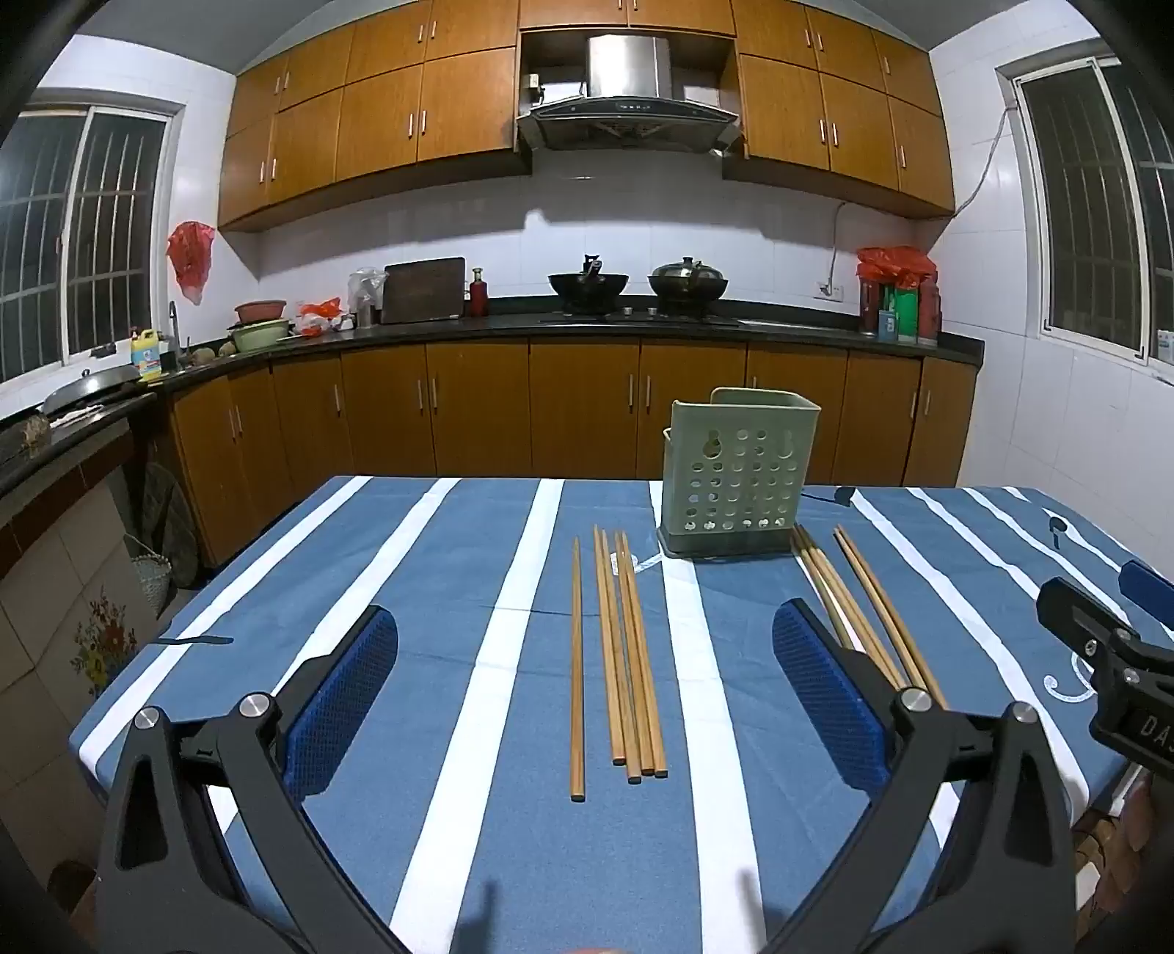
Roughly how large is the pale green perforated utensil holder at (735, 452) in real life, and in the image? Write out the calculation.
Real size ≈ 15.4 cm
Opposite edges: (735, 554), (743, 388)
Size in the image = √((743 − 735)² + (554 − 388)²) = 166 px
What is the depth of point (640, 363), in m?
1.480
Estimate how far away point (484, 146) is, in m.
1.365
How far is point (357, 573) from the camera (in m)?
0.357
